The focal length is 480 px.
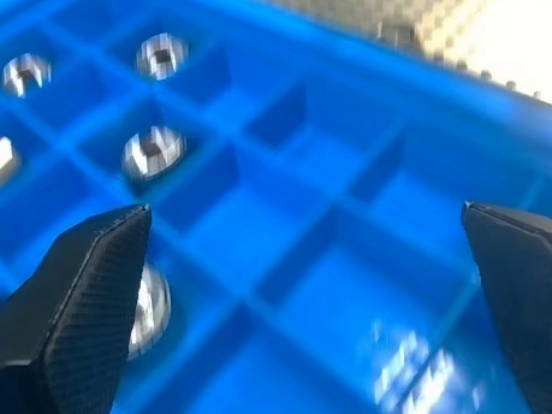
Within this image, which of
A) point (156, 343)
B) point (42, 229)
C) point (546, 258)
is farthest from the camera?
point (42, 229)

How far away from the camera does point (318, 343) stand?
17.7cm

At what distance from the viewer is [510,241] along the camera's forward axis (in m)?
0.086

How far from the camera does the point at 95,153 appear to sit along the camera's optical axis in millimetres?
224

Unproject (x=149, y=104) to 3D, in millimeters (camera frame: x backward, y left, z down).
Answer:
(-233, 64, -52)

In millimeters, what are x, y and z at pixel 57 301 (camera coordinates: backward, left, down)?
(-64, 30, 13)

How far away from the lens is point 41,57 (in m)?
0.279

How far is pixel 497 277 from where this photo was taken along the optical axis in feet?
0.301

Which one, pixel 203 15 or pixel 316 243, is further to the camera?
pixel 203 15

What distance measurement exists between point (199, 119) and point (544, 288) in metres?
0.169

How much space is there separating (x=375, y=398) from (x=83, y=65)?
0.223m

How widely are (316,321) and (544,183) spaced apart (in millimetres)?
97

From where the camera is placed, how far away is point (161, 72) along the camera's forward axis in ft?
0.855

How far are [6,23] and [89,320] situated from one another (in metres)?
0.268

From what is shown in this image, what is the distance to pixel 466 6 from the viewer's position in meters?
0.322

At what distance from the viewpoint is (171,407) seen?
157 mm

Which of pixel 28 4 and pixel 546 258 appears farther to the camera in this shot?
pixel 28 4

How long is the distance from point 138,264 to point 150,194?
0.122 m

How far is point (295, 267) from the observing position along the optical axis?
0.599ft

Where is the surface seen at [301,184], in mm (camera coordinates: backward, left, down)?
(-191, -10, -9)

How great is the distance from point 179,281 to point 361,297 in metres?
0.073

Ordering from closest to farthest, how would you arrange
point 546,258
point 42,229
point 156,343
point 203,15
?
point 546,258, point 156,343, point 42,229, point 203,15

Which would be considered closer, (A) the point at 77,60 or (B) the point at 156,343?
(B) the point at 156,343
